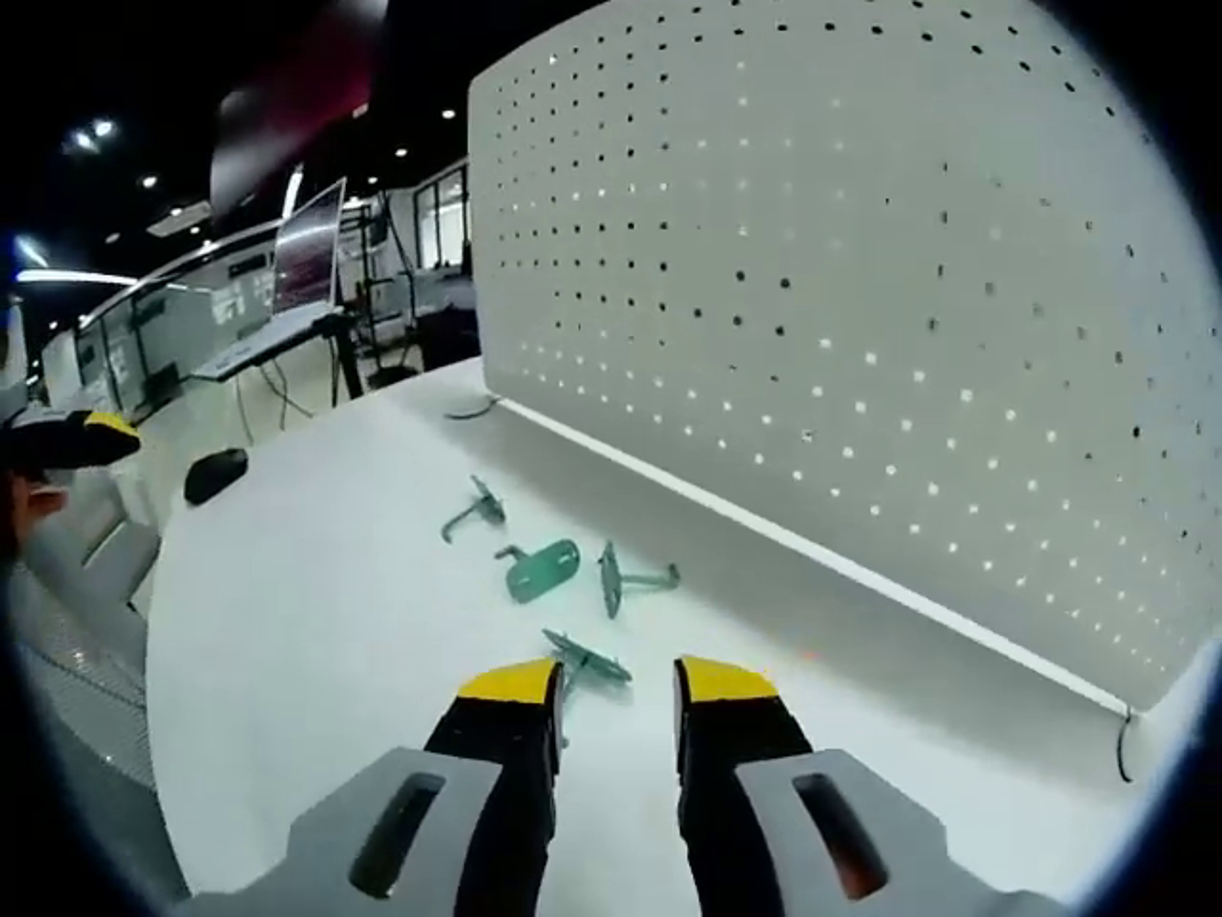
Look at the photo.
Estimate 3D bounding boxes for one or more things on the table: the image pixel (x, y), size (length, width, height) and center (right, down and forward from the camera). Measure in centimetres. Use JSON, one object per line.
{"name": "green plastic hook", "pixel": [611, 577], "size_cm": [3.9, 3.2, 1.9], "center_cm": [1.6, 6.4, 19.9]}
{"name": "green plastic hook", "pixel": [529, 577], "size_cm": [4.2, 1.5, 2.3], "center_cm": [-3.5, 6.0, 20.4]}

